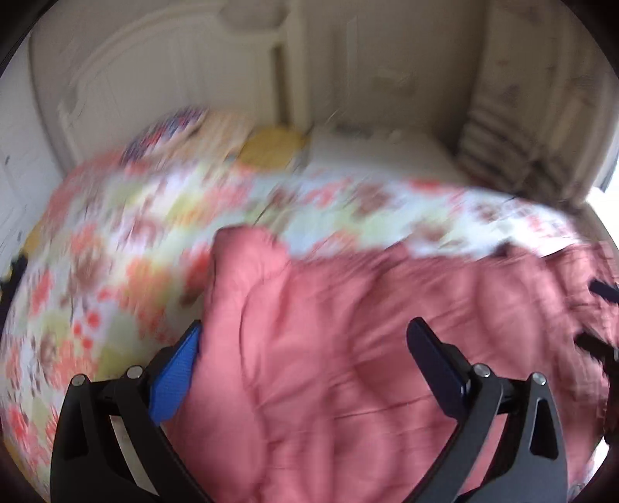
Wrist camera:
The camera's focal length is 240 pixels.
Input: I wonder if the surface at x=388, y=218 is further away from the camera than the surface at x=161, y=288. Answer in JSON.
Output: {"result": true}
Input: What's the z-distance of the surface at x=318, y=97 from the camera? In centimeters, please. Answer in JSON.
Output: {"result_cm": 80.6}
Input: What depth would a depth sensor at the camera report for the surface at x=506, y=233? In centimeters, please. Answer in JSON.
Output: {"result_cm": 26.5}
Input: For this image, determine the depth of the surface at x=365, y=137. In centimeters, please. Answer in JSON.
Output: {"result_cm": 78.1}
